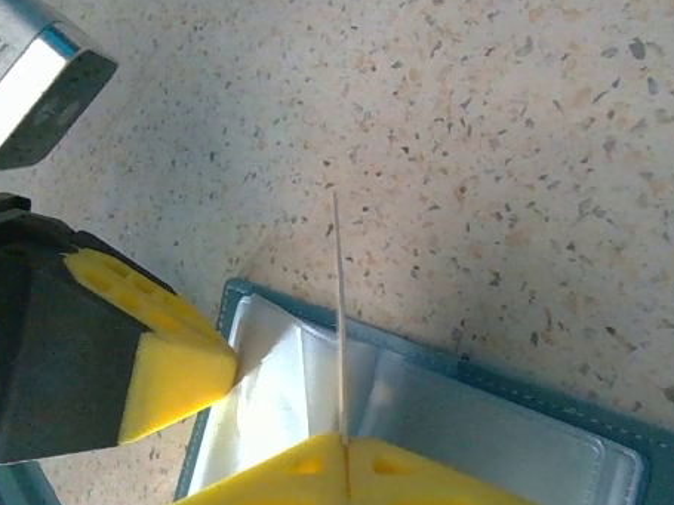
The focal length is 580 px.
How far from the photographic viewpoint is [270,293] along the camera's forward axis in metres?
0.199

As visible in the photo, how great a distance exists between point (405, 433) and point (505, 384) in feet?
0.101

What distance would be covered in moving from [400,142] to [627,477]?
10.2cm

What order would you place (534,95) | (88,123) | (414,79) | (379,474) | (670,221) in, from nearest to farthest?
(379,474), (670,221), (534,95), (414,79), (88,123)

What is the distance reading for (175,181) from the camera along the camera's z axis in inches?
9.69

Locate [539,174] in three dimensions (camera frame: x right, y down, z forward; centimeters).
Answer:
(4.9, -1.9, 13.9)

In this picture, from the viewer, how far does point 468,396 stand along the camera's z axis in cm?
14.1

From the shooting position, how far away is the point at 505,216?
144 mm

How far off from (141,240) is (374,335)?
13.9 cm

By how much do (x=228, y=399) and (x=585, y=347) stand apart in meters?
0.115

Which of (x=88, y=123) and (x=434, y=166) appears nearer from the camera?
(x=434, y=166)

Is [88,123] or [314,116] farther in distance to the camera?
[88,123]

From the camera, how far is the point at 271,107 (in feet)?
0.684

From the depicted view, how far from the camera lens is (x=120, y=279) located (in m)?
0.186

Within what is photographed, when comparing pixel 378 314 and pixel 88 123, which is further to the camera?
pixel 88 123

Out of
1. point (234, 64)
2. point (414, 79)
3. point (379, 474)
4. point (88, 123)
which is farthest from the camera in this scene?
point (88, 123)

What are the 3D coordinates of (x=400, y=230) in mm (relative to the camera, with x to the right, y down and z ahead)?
(18, -6, 165)

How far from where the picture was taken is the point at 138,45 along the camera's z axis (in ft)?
0.920

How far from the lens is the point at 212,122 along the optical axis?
0.761ft

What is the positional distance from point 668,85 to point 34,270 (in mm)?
160

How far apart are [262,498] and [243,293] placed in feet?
0.449

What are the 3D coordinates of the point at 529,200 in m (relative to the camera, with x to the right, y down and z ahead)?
(0.047, -0.013, 0.140)

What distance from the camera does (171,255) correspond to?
24.3cm
